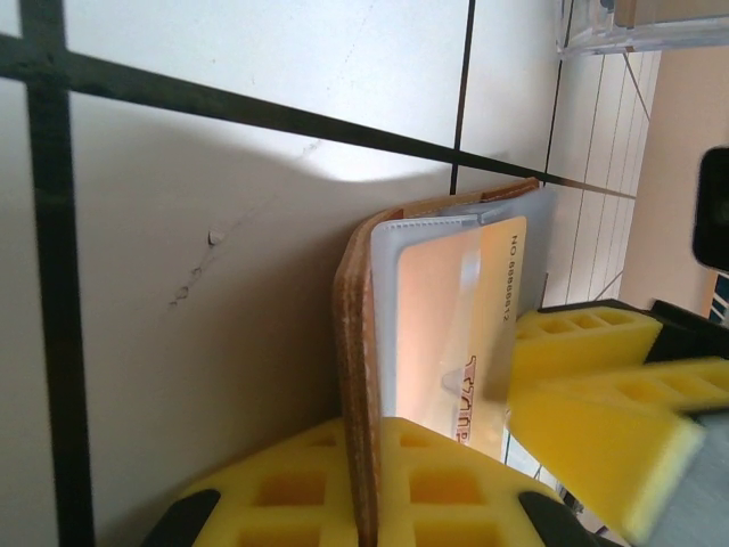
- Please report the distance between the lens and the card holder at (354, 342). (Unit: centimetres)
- 6.3 cm.
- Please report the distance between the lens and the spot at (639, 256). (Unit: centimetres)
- 64.4 cm.
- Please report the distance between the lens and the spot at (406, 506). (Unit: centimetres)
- 6.0 cm.
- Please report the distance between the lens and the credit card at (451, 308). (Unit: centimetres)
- 10.4 cm.
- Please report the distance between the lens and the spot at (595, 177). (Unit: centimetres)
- 31.6 cm.
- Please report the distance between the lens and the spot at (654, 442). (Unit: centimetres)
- 10.2 cm.
